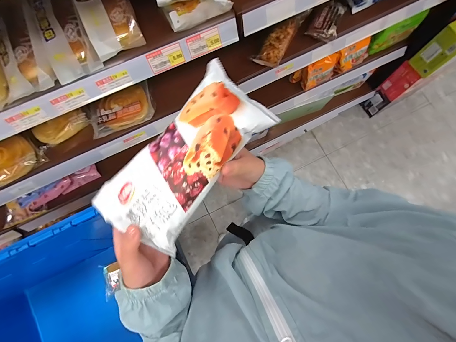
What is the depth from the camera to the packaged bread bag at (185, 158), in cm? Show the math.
Edges: (239, 87), (119, 231)
Physical size across the view ~ 20.5 cm
Size in pixels = sqrt((239 - 119)**2 + (231 - 87)**2) = 187 px
Focal length ~ 230 px
Distance = focal length * physical size / size in pixels = 230 * 20.5 / 187 = 25.2 cm
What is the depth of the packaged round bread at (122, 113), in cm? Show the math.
Edges: (90, 121), (152, 99)
Physical size across the view ~ 18.1 cm
Size in pixels = sqrt((152 - 90)**2 + (121 - 99)**2) = 66 px
Distance = focal length * physical size / size in pixels = 230 * 18.1 / 66 = 63.1 cm
